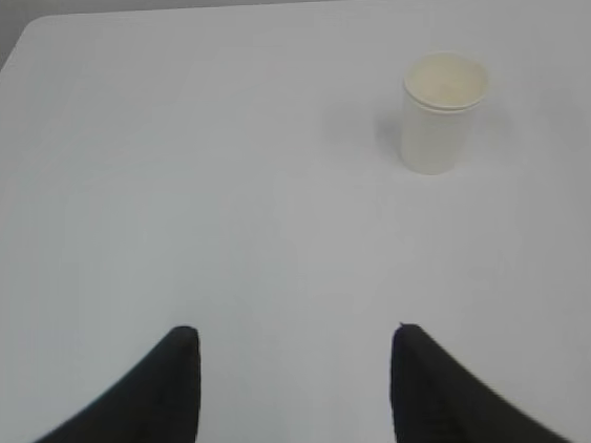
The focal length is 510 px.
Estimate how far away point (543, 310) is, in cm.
37.8
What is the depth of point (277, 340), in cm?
37.5
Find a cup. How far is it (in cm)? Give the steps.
Pixel: (446, 83)
Edge pixels: (411, 168), (457, 54)
Apparent size = √((457 - 411)² + (168 - 54)²) = 123 px
Physical size ≈ 10.2 cm
Depth = focal length × physical size / apparent size = 510 × 10.2 / 123 = 42.3 cm
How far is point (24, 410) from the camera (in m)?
0.35
